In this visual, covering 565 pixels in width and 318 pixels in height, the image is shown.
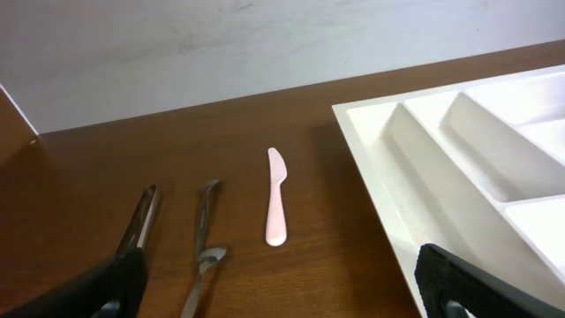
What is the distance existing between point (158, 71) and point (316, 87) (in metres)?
0.319

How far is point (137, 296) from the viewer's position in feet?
0.298

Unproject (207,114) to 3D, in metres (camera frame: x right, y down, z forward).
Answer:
(-0.153, -0.090, 0.570)

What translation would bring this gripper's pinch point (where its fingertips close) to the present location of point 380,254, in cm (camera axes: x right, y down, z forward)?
(9.0, 5.4, 16.9)

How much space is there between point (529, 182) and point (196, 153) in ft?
1.399

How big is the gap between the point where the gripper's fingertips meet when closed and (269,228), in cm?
21.9

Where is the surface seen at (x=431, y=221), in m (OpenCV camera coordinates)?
(0.148, 0.062, 0.286)

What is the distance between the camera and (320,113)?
0.499 meters

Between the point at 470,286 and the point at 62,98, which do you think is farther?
the point at 62,98

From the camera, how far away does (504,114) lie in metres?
0.399

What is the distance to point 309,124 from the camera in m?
0.471

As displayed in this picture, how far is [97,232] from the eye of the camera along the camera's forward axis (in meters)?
0.350

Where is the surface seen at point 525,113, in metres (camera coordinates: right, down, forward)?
(0.336, -0.064, 0.394)

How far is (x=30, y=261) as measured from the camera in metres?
0.329

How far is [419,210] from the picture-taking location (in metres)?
0.299

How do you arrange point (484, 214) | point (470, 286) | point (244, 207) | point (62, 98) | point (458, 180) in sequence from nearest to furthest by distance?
1. point (470, 286)
2. point (484, 214)
3. point (458, 180)
4. point (244, 207)
5. point (62, 98)

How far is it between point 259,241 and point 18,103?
0.638 m

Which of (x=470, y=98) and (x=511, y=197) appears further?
(x=470, y=98)

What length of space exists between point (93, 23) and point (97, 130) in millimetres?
208

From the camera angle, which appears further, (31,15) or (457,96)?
(31,15)

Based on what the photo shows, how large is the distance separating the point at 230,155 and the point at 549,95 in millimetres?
457

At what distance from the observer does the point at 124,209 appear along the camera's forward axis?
376mm

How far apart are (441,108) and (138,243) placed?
42.5 cm

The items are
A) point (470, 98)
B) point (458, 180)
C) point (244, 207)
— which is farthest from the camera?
point (470, 98)

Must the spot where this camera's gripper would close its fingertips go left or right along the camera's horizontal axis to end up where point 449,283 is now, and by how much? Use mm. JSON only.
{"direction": "right", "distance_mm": 46}

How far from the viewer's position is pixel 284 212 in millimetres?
327

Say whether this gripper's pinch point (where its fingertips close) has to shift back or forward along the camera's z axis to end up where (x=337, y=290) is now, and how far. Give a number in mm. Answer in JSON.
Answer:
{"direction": "forward", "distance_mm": 150}
